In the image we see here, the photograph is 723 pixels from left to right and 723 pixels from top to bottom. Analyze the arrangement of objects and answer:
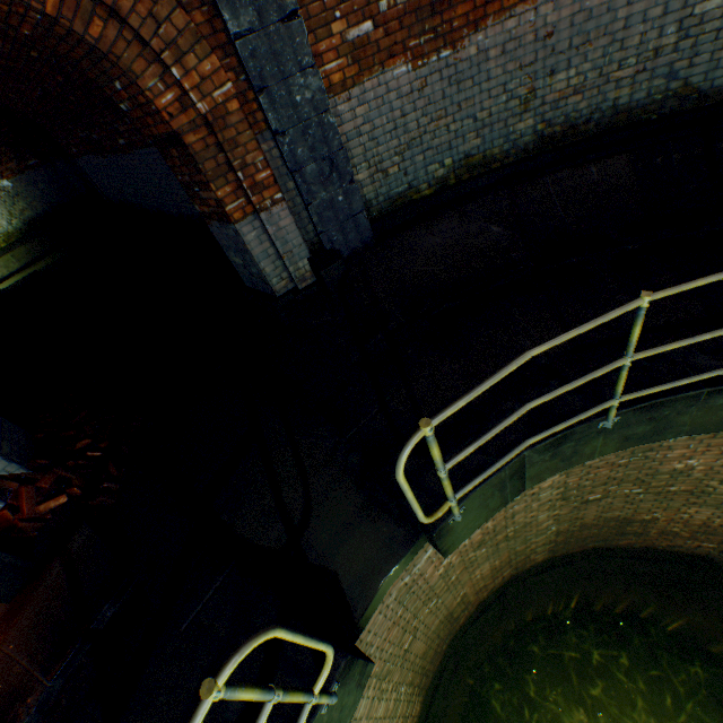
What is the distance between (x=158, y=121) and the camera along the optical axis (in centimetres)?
359

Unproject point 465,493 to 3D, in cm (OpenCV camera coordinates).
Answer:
(81, 102, 281)

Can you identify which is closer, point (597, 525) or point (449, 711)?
point (597, 525)

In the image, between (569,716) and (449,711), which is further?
(569,716)

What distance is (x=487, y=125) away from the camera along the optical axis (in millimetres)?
4461

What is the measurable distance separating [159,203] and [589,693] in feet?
53.0

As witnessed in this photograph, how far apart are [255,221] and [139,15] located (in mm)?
1888

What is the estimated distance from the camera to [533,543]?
226 inches

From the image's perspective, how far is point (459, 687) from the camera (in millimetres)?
8125

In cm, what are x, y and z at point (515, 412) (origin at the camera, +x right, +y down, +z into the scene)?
(100, 33, 234)

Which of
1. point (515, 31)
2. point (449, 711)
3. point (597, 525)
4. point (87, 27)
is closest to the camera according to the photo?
point (87, 27)

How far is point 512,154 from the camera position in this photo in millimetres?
4707

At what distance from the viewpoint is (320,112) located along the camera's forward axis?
380 centimetres

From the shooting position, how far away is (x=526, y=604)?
872cm

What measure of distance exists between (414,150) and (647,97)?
2.75m

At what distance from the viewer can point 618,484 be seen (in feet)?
15.3

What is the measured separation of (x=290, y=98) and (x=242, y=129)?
58 cm

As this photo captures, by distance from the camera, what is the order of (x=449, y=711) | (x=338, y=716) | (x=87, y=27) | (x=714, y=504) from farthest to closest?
(x=449, y=711), (x=714, y=504), (x=87, y=27), (x=338, y=716)

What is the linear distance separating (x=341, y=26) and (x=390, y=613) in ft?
19.5

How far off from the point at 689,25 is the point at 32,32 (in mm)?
6357

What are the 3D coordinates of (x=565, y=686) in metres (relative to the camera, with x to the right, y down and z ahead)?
(5.41, 8.62, 9.59)

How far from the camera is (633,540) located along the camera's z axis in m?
6.12

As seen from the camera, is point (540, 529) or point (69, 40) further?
point (540, 529)
